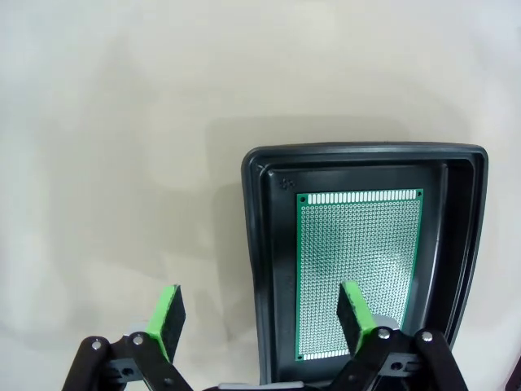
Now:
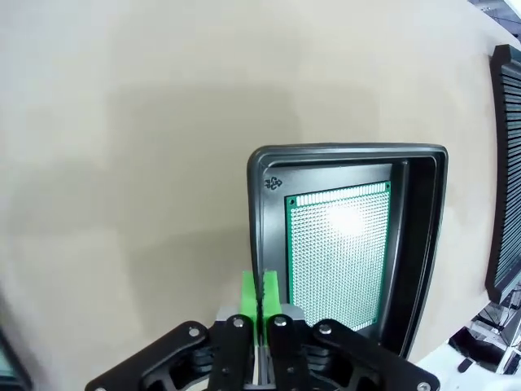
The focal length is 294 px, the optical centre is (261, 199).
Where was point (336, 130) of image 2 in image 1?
[132, 179]
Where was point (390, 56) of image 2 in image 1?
[265, 29]
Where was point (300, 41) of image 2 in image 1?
[83, 55]
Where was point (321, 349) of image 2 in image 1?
on the gripper
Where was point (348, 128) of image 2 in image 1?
[155, 174]
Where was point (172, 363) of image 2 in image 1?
on the gripper
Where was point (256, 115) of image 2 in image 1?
[34, 166]
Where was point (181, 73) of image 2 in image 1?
out of view
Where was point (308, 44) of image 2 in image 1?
[93, 56]
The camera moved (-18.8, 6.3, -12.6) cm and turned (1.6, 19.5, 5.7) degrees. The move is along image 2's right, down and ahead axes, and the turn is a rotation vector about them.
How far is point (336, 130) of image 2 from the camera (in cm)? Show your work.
Same point in image 1: (132, 179)
Lens distortion: too large to triangulate
Depth ≈ 24.9 cm
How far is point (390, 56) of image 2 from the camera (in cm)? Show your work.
Same point in image 1: (265, 29)
Lens distortion: too large to triangulate
Depth ≈ 26.1 cm
